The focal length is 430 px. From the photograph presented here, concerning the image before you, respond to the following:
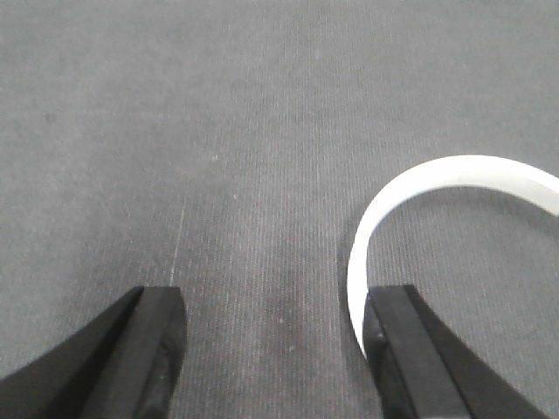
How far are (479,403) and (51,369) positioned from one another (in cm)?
7.1

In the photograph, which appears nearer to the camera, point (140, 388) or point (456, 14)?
point (140, 388)

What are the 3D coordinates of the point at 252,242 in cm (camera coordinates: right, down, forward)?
(-1.0, 3.2, 26.6)

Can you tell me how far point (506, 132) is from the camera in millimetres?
308

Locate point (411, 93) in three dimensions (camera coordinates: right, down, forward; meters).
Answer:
(0.107, -0.074, 0.328)

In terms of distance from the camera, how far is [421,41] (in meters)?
0.358

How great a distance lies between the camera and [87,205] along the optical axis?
28.2cm

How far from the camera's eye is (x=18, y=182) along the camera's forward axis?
0.294 metres

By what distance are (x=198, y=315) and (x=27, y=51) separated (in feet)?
0.906

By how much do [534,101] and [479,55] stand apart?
0.187 ft

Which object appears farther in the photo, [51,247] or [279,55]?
[279,55]

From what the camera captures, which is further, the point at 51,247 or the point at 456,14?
the point at 456,14

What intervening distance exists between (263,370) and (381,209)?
4.43 inches

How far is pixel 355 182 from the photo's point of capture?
287mm

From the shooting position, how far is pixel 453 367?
77 mm

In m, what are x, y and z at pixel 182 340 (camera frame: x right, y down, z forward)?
(-0.020, 0.035, 0.101)

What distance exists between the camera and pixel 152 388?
78 mm

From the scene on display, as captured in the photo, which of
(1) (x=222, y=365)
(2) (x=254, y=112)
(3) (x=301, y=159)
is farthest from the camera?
(2) (x=254, y=112)

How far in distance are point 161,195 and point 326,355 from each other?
0.143 m

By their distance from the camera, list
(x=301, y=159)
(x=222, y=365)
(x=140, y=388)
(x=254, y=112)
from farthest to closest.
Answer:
(x=254, y=112) > (x=301, y=159) > (x=222, y=365) > (x=140, y=388)

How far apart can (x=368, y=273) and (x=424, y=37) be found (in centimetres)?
21.9

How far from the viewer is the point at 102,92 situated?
33.6cm

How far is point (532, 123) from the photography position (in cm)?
31.2
